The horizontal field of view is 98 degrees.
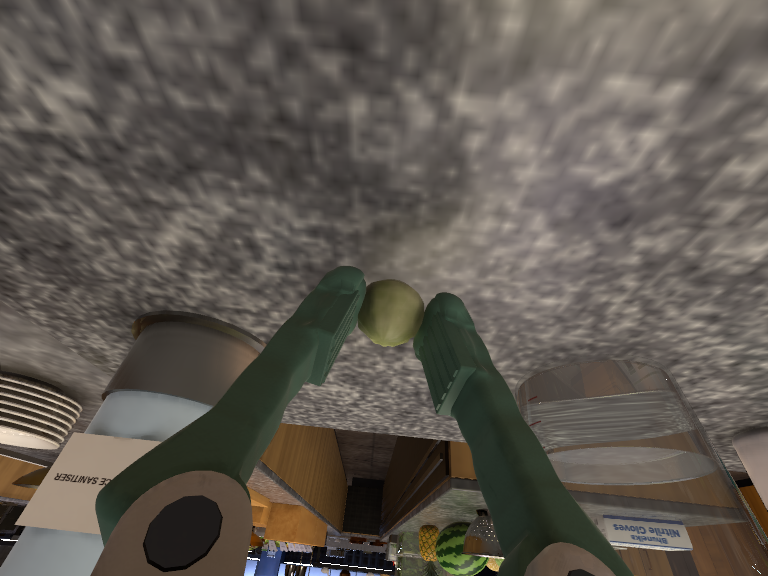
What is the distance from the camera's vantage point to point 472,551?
1036 millimetres

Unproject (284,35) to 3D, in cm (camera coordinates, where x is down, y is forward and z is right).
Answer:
(-7.1, 9.3, -2.8)

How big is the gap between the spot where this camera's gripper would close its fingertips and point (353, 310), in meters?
0.020

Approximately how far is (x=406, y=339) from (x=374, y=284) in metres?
0.025

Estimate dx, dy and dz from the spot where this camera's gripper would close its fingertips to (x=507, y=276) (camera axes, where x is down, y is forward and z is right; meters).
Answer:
(-0.015, 0.027, 0.058)

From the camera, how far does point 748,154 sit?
0.352 ft

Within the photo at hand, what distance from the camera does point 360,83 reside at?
0.101 meters

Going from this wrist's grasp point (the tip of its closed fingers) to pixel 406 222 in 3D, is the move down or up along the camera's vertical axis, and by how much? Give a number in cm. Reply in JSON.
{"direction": "up", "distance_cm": 3.8}

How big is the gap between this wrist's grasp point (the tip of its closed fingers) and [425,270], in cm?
3.8

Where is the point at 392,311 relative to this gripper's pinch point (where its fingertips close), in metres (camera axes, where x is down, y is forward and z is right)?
(-0.001, -0.015, 0.000)

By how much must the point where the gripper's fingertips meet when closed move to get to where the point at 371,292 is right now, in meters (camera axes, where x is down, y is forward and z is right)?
(-0.008, -0.010, -0.008)

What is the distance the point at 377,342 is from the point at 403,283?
0.025 m

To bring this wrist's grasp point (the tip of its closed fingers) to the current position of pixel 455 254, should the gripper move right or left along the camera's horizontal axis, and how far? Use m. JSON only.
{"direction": "right", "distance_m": 0.030}

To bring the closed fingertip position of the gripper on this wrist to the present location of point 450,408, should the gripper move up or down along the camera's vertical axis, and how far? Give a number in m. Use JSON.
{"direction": "down", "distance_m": 0.029}

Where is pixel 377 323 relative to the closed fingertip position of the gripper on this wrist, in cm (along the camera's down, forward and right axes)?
(0.3, -1.3, -0.5)

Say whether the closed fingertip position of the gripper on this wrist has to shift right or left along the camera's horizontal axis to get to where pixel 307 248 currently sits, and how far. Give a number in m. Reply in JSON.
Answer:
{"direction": "left", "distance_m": 0.040}

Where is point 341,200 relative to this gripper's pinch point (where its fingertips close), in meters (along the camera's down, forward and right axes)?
(-0.045, 0.000, -0.020)

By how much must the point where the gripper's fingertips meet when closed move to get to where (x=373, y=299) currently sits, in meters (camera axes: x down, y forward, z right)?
(-0.005, -0.012, -0.007)

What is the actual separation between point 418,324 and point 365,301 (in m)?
0.022

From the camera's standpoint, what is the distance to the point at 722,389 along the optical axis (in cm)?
23.2
